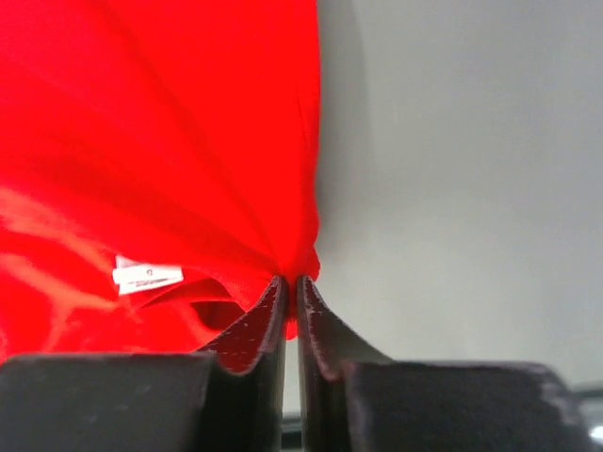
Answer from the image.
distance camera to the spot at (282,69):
0.136 metres
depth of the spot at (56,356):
0.033 metres
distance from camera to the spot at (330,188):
0.172 metres
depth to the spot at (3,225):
0.175 metres
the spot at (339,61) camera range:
0.146 metres
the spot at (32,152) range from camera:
0.153 metres
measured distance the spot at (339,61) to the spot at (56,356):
0.142 metres
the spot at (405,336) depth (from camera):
0.212 metres
